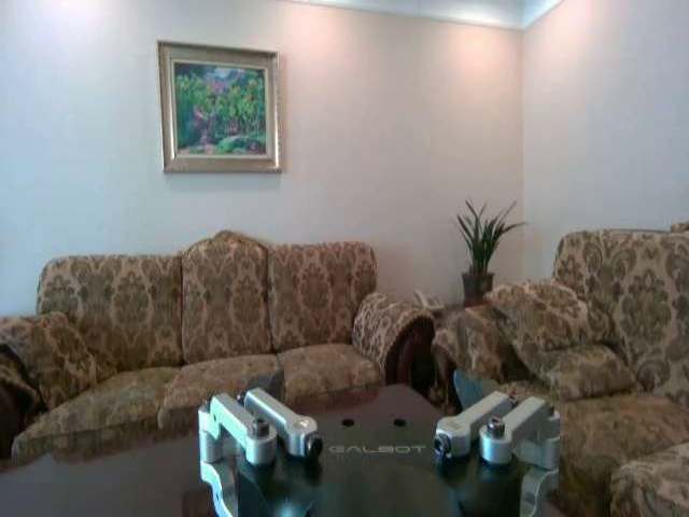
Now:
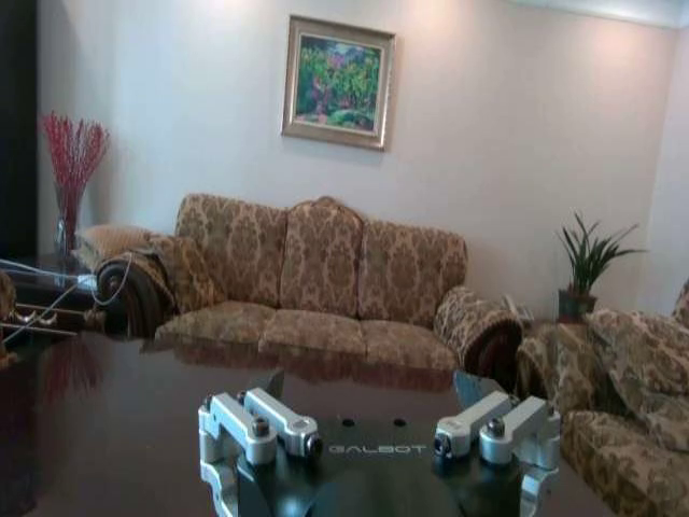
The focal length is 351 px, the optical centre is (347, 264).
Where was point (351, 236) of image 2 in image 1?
[256, 267]
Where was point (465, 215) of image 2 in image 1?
[369, 222]
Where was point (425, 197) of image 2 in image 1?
[328, 212]
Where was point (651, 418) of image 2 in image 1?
[550, 375]
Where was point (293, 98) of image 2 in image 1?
[173, 131]
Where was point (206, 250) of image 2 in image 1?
[82, 321]
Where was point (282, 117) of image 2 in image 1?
[163, 154]
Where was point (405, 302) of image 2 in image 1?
[320, 322]
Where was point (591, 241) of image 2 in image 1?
[482, 223]
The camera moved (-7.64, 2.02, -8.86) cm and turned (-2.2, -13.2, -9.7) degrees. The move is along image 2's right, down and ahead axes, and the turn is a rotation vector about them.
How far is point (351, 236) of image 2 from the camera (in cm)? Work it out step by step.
In image 1: (256, 267)
Lens distortion: small
With the camera's turn undone = (256, 267) rotated by (2.2, 13.2, 9.7) degrees = (340, 245)
Disparity in x = 340 - 351 = -11 px
Pixels from centre = 340 - 347 = -7 px
Depth = (focal length * move right - pixels from centre * move ahead) / disparity = (351 * (-7.64) - (-7) * (-8.86)) / (-11) = (-2681.64 - 62.02) / (-11) = -2743.66 / (-11) = 249.4 cm
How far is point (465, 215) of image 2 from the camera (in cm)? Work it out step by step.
In image 1: (369, 222)
Lens distortion: small, but non-square pixels can throw off triangulation
Estimated depth ~ 279.0 cm
